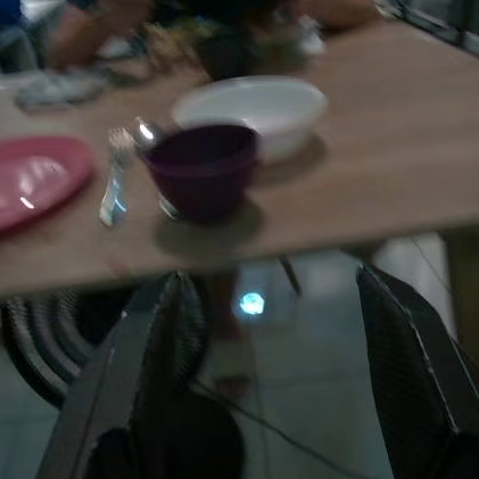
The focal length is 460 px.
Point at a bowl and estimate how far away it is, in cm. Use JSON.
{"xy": [198, 154], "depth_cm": 42.3}
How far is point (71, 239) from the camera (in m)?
0.412
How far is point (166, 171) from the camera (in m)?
0.349
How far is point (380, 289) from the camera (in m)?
0.093
